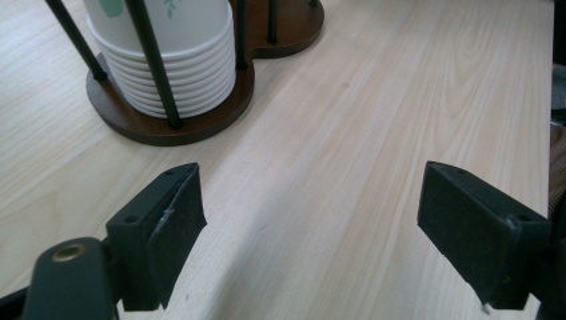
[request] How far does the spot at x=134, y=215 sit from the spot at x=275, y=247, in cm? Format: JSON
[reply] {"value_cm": 9.5}
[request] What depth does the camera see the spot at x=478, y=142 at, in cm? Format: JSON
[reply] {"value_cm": 20.4}
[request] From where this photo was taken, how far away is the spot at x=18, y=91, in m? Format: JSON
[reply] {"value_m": 0.185}
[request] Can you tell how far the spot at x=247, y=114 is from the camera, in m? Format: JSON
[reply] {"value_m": 0.195}
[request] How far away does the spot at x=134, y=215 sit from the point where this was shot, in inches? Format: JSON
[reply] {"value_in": 2.6}
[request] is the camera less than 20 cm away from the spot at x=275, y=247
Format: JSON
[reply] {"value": true}
